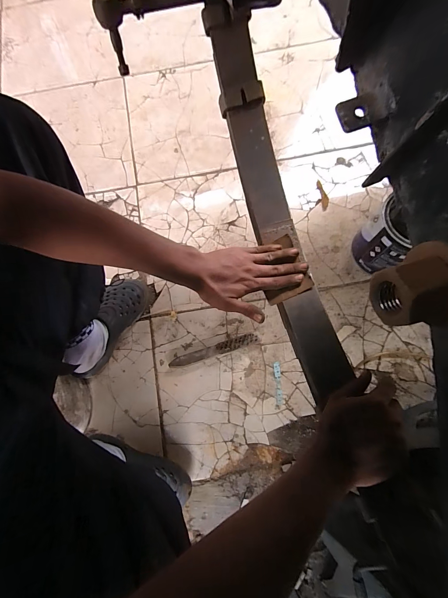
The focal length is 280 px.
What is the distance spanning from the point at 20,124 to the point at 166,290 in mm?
421

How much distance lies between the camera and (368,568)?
411 millimetres

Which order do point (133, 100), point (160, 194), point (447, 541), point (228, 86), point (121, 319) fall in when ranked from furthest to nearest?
point (133, 100)
point (160, 194)
point (121, 319)
point (228, 86)
point (447, 541)

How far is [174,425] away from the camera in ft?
2.022

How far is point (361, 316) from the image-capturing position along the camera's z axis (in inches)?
27.36

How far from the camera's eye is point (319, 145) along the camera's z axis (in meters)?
0.857

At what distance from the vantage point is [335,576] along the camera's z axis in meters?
0.500

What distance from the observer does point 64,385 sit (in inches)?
21.84

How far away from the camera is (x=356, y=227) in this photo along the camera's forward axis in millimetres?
762

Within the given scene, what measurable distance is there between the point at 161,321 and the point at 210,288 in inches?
12.40

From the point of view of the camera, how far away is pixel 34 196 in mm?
309

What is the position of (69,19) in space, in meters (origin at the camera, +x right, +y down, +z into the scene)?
(-0.503, -0.887, 0.984)

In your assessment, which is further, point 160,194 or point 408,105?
point 160,194

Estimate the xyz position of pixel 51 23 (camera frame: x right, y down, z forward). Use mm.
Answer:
(-561, -872, 977)

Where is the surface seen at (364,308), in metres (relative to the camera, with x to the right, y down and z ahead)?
(0.346, 0.030, 0.699)

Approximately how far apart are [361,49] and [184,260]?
0.927ft

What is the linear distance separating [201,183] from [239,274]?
491 millimetres

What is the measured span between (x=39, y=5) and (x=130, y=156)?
63.6 cm

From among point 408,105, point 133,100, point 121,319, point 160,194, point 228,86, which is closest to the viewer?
point 408,105

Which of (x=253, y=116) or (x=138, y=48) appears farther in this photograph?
(x=138, y=48)

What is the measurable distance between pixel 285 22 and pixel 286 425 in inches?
47.58

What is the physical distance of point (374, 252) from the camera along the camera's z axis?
660mm

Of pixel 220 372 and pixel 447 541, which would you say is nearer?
pixel 447 541
